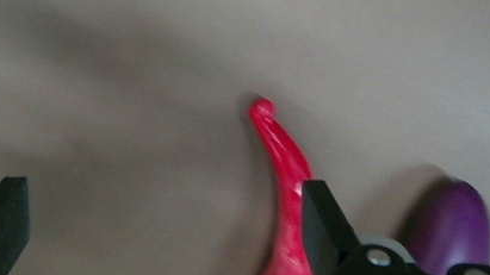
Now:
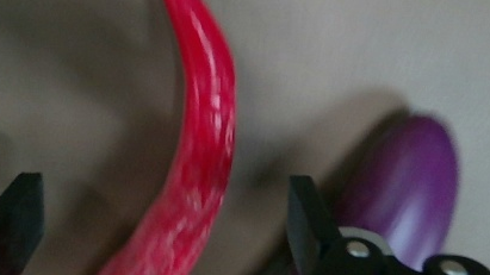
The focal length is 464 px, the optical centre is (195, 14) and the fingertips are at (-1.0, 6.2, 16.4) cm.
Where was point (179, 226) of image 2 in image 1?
out of view
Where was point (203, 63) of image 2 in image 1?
[290, 171]
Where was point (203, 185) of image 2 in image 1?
[301, 250]
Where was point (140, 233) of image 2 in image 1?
out of view
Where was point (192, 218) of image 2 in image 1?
[297, 274]
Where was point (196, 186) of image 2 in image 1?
[296, 251]
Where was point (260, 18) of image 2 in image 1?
[325, 134]
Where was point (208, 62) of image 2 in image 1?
[291, 167]
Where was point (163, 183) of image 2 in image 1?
[270, 256]
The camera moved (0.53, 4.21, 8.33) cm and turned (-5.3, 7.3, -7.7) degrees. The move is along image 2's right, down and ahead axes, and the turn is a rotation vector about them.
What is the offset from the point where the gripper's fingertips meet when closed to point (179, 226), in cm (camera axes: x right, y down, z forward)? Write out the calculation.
Same point in image 1: out of view, so can't triangulate
Estimated depth ≈ 15.0 cm
Right of the camera = (x − centre x) × depth / focal length = (179 − 195) × 15.0 / 464 = -0.5 cm
Down from the camera = (y − centre y) × depth / focal length = (226 − 14) × 15.0 / 464 = 6.9 cm
Offset = (right, down, depth) − fingertips = (-0.5, 6.9, 15.0) − (-1.0, 6.2, 16.4) = (0.5, 0.7, -1.4) cm
Would closing now pinch that exact spot? yes
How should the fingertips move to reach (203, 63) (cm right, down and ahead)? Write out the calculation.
Same point in image 1: (290, 171)
Lens distortion: small
With the camera's turn undone = (290, 171) rotated by (5.3, -7.3, 7.7) degrees = (210, 129)
Shift in y = 129 − 63 = 66 px
Pixels from centre = 129 − 14 = 115 px
Depth = (focal length × move down − pixels from centre × move ahead) / shift = (464 × 4.21 − 115 × 8.33) / 66 = (1953.44 − 957.95) / 66 = 995.49 / 66 = 15.1 cm
Right of the camera = (x − centre x) × depth / focal length = (203 − 195) × 15.1 / 464 = 0.3 cm
Down from the camera = (y − centre y) × depth / focal length = (63 − 14) × 15.1 / 464 = 1.6 cm
Offset = (right, down, depth) − fingertips = (0.3, 1.6, 15.1) − (-1.0, 6.2, 16.4) = (1.3, -4.6, -1.3) cm
Would closing now pinch that exact spot? no
